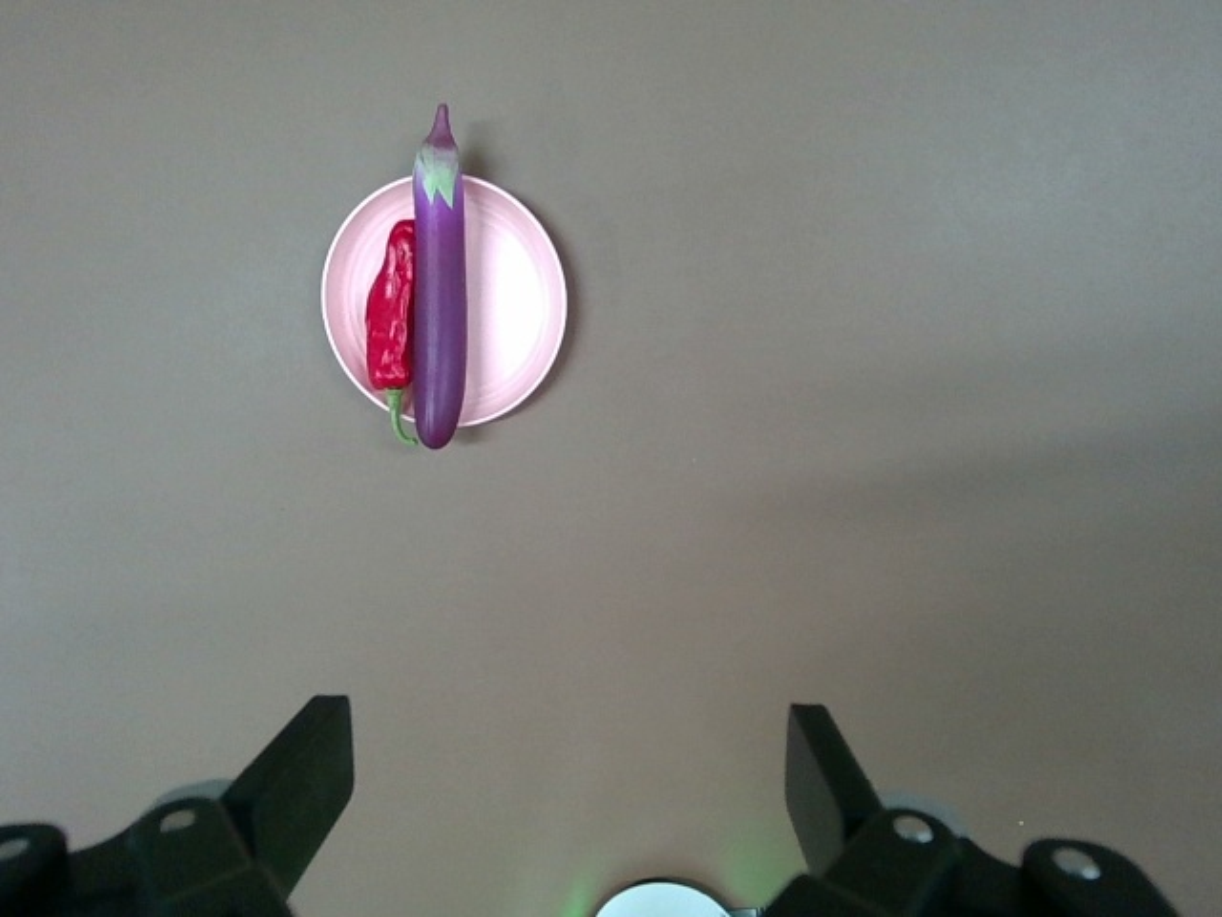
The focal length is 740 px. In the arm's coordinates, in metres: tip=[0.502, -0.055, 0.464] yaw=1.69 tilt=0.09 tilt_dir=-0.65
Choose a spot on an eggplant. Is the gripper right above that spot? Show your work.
Eggplant: pixel (440, 348)
Where the gripper would land: (639, 455)
Error right in the picture ≈ -0.147 m
Error up in the picture ≈ 0.093 m
Picture right, in the arm's axes = (cos(yaw), sin(yaw)) = (cos(1.69), sin(1.69)) = (-0.119, 0.993)
Picture up, in the arm's axes = (-sin(yaw), cos(yaw)) = (-0.993, -0.119)
Move = error right × picture right + error up × picture up = -0.147 × (-0.119, 0.993) + 0.093 × (-0.993, -0.119) = (-0.075, -0.157) m
Goal = tip + move = (0.502, -0.055) + (-0.075, -0.157) = (0.427, -0.212) m
Distance to move = √((-0.075)² + (-0.157)²) = 0.174 m
Lined up (within 0.02 m)? 0.174 ≥ 0.02, so no
